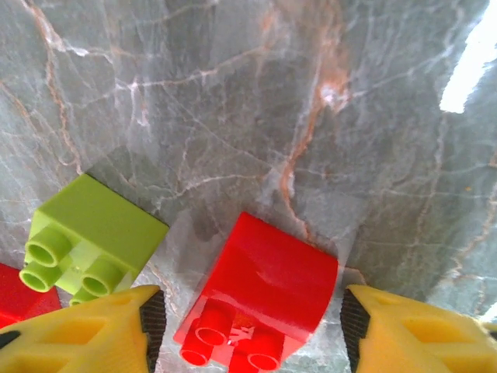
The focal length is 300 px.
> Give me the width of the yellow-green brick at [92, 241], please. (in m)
Around 0.031 m
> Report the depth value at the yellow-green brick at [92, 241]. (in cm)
Around 8.1 cm
